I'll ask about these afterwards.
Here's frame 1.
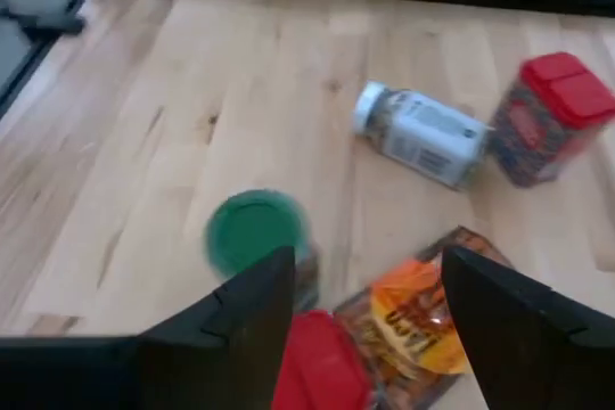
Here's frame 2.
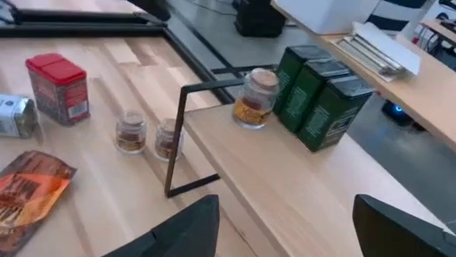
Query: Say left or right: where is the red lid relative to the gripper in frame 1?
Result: right
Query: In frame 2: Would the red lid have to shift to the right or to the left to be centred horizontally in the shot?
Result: right
